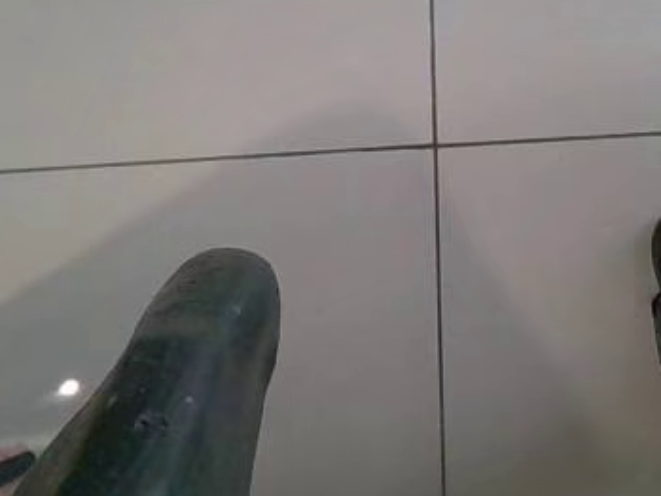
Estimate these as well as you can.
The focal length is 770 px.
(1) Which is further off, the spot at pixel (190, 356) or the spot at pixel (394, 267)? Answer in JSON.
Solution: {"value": "spot at pixel (394, 267)"}
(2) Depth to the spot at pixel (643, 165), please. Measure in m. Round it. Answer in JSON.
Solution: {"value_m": 0.60}
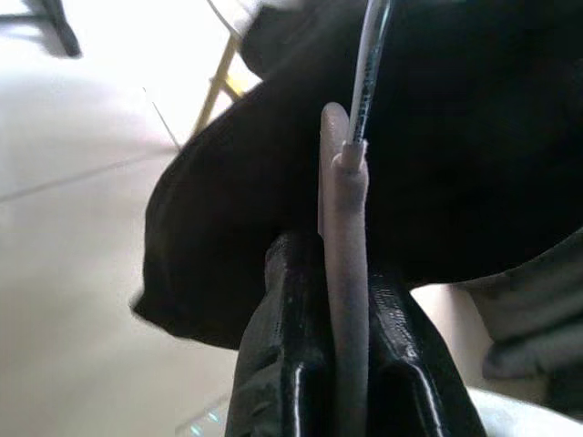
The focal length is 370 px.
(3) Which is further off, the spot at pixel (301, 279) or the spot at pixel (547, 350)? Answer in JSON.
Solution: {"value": "spot at pixel (547, 350)"}
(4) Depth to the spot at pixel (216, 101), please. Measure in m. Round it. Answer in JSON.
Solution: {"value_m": 0.84}
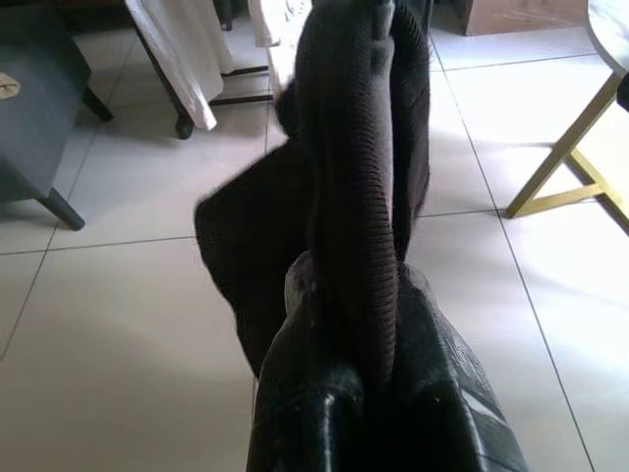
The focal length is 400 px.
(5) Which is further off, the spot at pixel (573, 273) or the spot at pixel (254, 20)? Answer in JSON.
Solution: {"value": "spot at pixel (573, 273)"}
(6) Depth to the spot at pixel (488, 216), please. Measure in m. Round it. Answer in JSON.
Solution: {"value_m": 0.91}
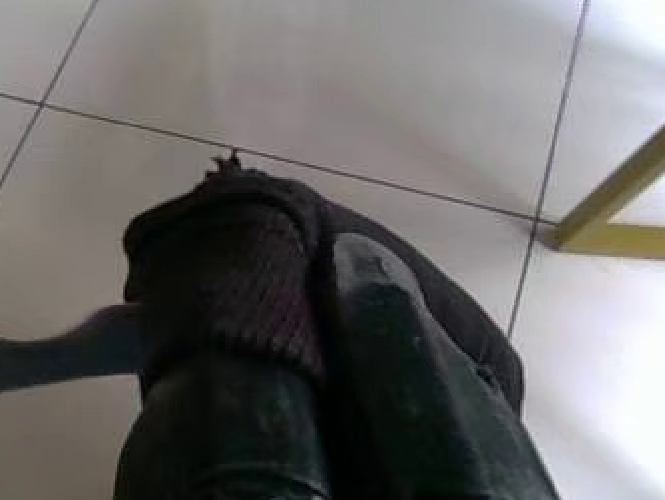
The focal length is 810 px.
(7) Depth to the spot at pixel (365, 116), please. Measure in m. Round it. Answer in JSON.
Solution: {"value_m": 0.85}
